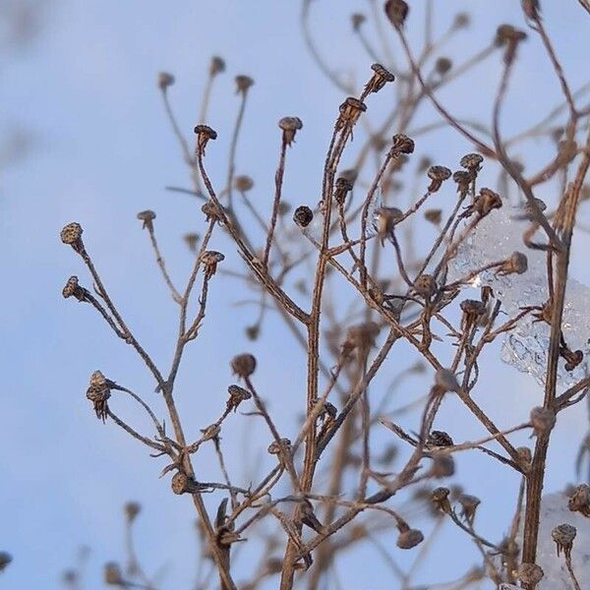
- Looking at this photo, what's the depth of the dried seed pod at column 386, row 221 (centimeters)?
= 28.9
- What's the range from the camera to the clear ice crystal at column 524, row 294 (centimeters)?
= 33.5
- Report the depth value at the point at column 534, row 485. I need it in centimeters.
= 30.9
- how far away is the point at column 499, row 242 from the camera in this shot
I need it in centimeters.
= 34.9
- distance from camera to the point at column 486, row 291 (centimeters)?
= 33.2
- Estimate, in the real 3D scene, the distance from the dried seed pod at column 386, row 221 to the point at column 499, row 242. I need it in centimeters.
= 6.6
- If I'm looking through this camera, how far away is the point at column 539, row 340 (centimeters)?
= 34.1
